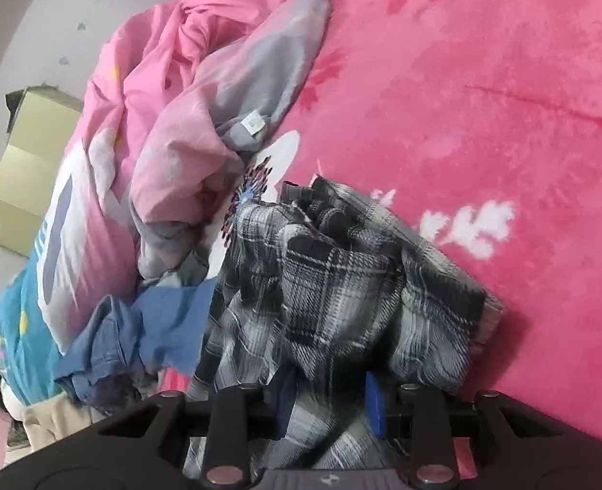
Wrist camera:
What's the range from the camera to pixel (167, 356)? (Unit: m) Pixel (167, 356) sits about 0.51 metres away.
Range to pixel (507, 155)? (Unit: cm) 14 centimetres from the camera.
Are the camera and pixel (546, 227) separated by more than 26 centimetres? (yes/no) no
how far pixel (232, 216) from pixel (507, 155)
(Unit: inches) It's about 16 inches.
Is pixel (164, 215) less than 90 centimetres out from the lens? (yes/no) yes
